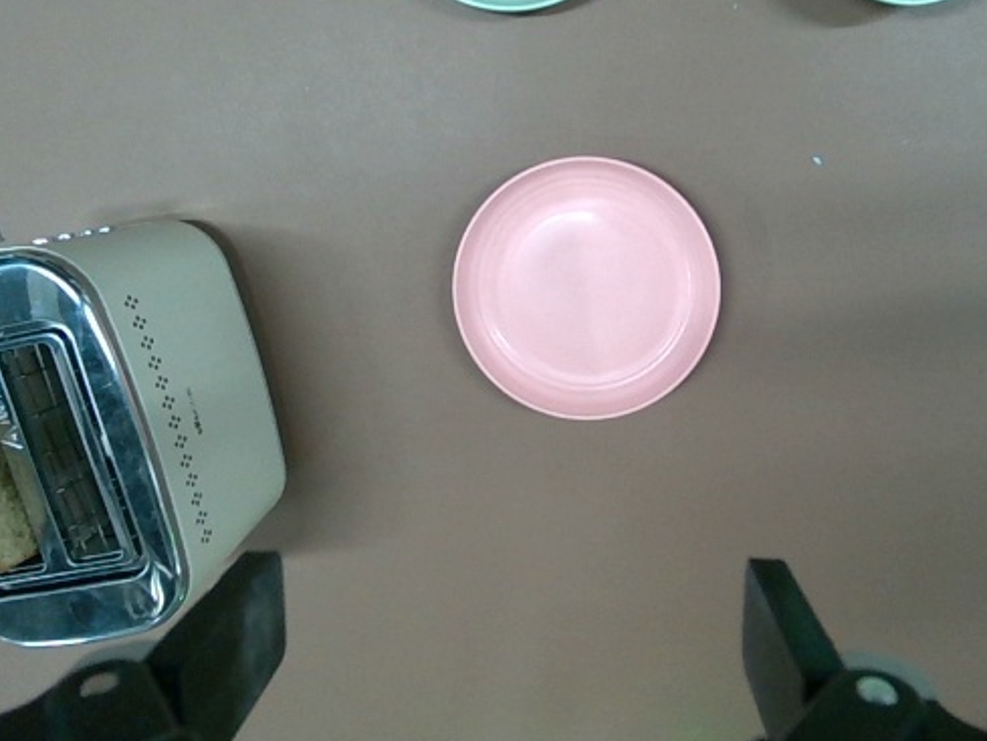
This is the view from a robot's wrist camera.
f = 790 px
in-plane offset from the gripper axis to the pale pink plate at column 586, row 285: 25 mm to the right, 39 mm up.
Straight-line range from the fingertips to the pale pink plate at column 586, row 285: 445 mm.
